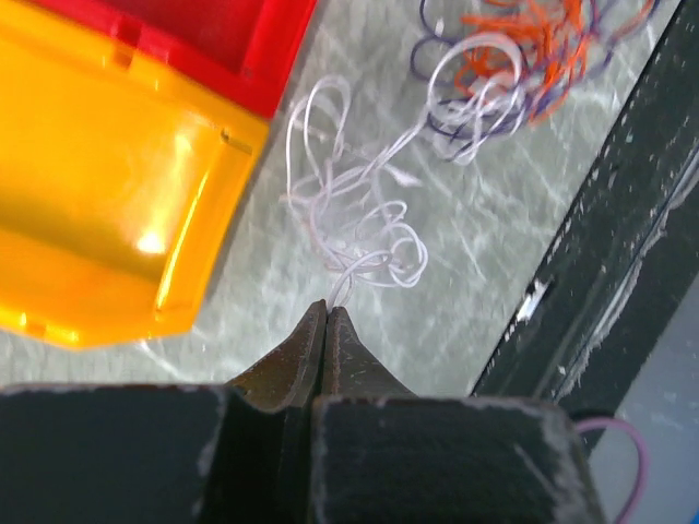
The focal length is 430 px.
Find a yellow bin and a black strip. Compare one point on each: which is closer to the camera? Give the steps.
Yellow bin: pixel (127, 163), depth ≈ 23.4 cm
Black strip: pixel (623, 201), depth ≈ 29.1 cm
Comparison: 23.4 < 29.1
Closer: yellow bin
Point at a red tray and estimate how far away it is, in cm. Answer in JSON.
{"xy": [258, 33], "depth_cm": 19.0}
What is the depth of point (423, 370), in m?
0.30
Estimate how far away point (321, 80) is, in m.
0.24
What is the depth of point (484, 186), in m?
0.27
